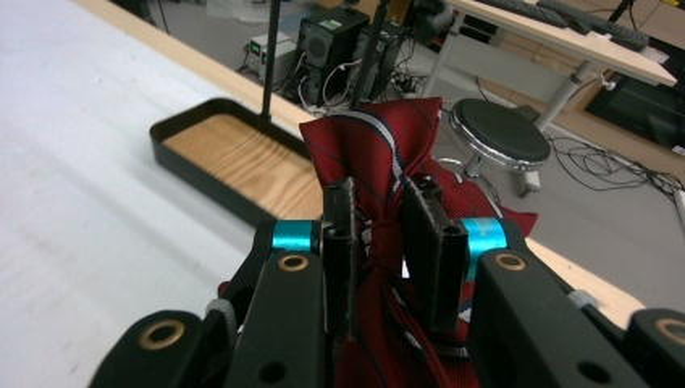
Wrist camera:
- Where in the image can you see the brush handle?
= No brush handle visible.
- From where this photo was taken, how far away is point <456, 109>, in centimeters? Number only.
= 108
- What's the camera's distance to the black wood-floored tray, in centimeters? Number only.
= 33
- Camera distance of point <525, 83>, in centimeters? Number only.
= 169
